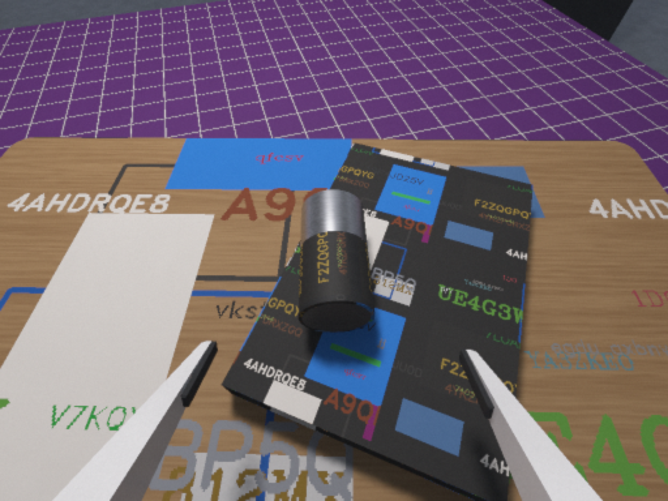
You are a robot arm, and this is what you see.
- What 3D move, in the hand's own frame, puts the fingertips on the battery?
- 0.2cm left, 1.6cm up, 3.5cm forward.
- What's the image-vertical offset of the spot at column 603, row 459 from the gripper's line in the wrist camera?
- 6.2cm down.
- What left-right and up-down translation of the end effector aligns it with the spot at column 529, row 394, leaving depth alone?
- 9.0cm right, 4.8cm down.
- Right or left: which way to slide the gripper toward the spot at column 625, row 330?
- Right.
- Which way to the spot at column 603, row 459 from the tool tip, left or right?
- Right.
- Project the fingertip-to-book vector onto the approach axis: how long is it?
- Roughly 4.0cm.
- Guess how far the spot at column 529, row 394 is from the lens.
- Roughly 16.2cm.
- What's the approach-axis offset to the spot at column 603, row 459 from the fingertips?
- Roughly 0.8cm.
